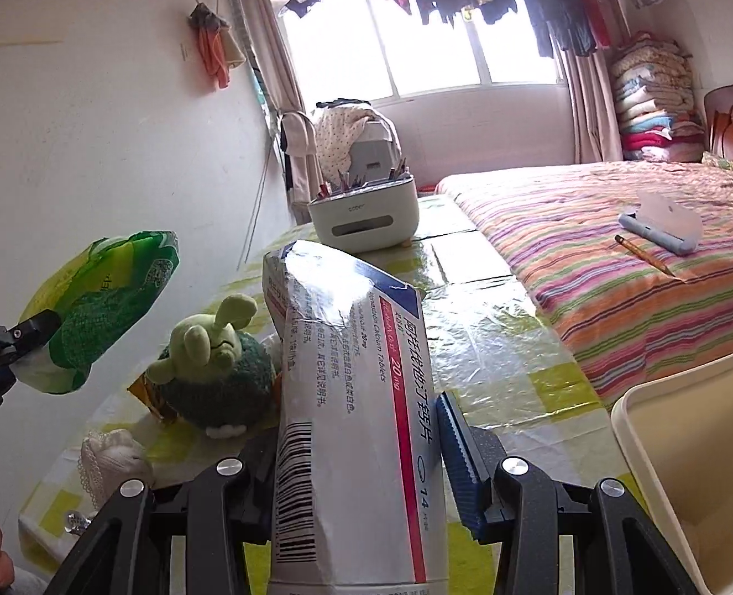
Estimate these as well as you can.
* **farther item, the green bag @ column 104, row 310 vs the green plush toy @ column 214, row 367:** the green plush toy
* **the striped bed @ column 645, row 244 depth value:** 14.3 inches
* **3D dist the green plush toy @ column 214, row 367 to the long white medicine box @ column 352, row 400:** 7.2 inches
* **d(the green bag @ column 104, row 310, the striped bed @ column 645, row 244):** 23.3 inches
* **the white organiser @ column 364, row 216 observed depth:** 23.2 inches
